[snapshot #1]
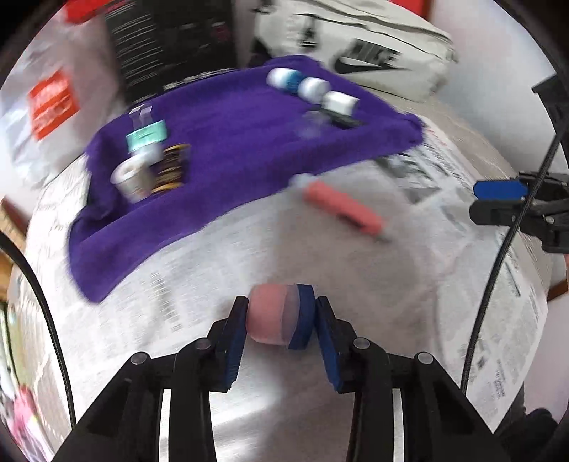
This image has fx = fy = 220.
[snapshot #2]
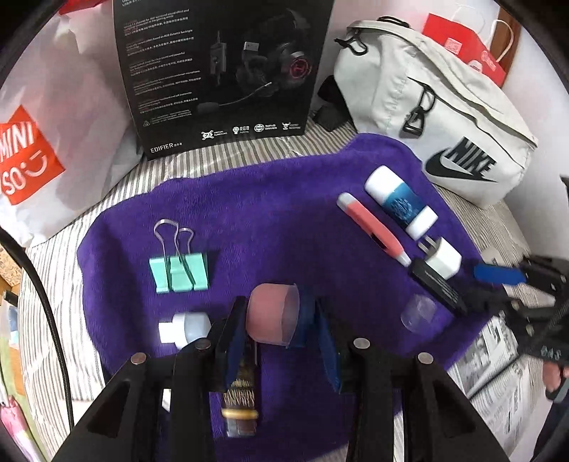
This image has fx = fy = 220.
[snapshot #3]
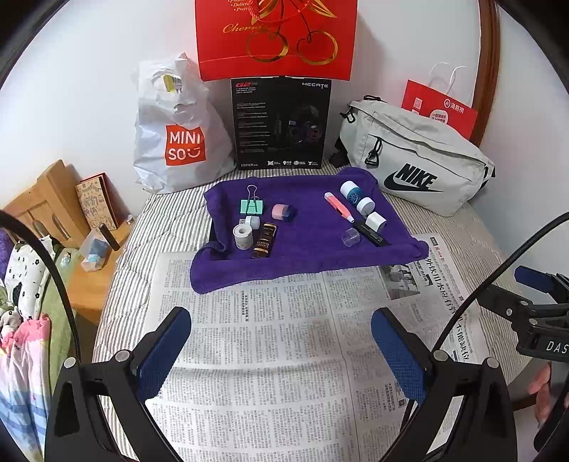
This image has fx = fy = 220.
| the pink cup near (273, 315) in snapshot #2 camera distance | 103 millimetres |
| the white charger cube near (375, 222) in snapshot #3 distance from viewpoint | 361 millimetres |
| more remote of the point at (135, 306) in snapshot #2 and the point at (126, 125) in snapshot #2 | the point at (126, 125) in snapshot #2 |
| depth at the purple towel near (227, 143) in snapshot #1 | 195 millimetres |
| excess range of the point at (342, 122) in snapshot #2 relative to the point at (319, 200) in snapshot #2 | 87 millimetres |
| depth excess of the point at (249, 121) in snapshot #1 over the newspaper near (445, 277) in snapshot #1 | 79 millimetres |
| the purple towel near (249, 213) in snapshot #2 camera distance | 185 millimetres |
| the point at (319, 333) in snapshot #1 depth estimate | 99 millimetres |
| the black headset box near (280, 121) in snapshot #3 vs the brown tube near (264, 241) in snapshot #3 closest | the brown tube |
